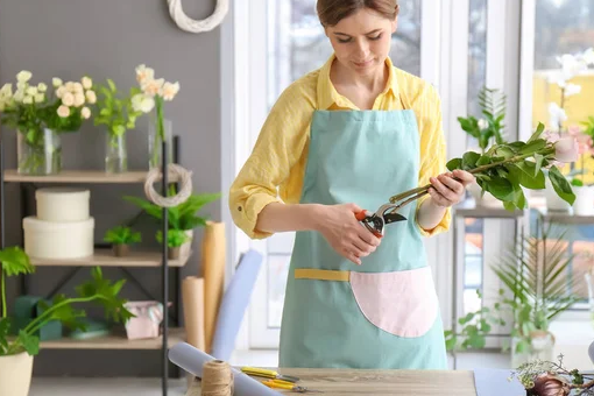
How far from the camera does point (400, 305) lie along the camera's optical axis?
231 cm

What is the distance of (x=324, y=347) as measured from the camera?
7.52 feet

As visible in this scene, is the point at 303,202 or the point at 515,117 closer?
the point at 303,202

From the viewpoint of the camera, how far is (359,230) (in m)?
2.09

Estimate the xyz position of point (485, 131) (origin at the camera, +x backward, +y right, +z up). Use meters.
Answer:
(-4.59, 0.83, 0.30)

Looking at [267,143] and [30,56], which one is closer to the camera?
[267,143]

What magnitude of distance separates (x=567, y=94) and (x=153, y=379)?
7.46 ft

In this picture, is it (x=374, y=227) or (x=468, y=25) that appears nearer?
(x=374, y=227)

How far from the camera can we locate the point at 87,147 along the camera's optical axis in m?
4.65

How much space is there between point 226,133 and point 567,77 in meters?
1.55

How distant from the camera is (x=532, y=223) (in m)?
5.03

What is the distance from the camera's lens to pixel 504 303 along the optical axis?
16.2 feet

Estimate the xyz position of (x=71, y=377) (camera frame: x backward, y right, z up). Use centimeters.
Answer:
(-478, -103, -82)

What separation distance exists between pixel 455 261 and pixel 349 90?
2515mm

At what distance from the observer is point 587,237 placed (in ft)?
16.5

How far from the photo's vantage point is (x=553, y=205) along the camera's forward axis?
15.1 feet

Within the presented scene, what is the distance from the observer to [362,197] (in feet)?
7.52

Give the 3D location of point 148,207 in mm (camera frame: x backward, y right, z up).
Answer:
(-4471, -636, -42)

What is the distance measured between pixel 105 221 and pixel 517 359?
6.41 feet

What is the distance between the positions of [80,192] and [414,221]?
2439mm

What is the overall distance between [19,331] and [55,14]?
4.54ft
